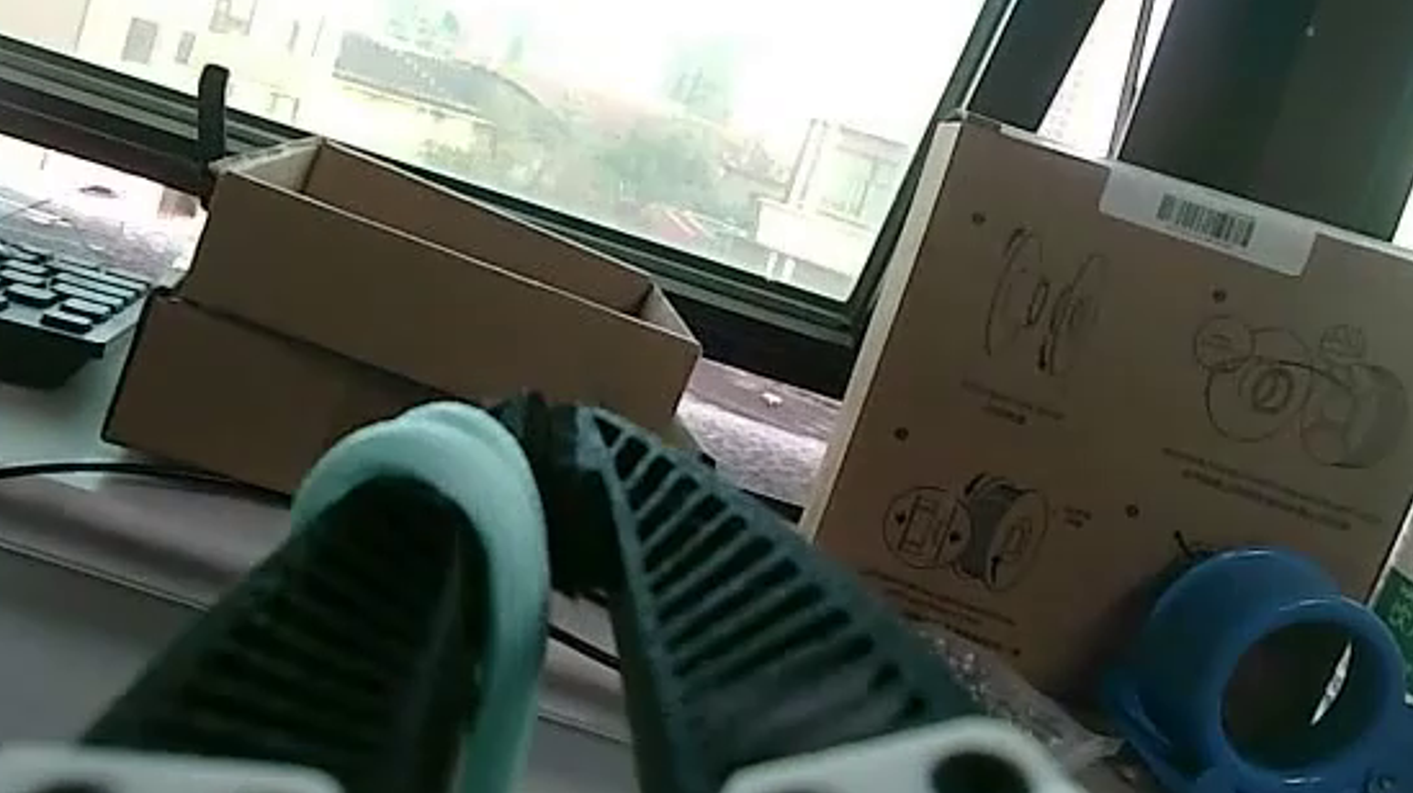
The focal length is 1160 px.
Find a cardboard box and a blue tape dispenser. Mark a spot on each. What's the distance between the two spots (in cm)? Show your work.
Cardboard box: at (1126, 372), depth: about 41.1 cm
Blue tape dispenser: at (1355, 783), depth: about 37.5 cm
Difference in the image plane: about 14.3 cm
Depth difference = 41.1 - 37.5 = 3.6 cm
Total distance = sqrt(difference in the image plane^2 + depth difference^2) = sqrt(14.3^2 + 3.6^2) = 14.7 cm
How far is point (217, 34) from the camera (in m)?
0.701
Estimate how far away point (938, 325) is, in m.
0.412
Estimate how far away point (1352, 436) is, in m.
0.413
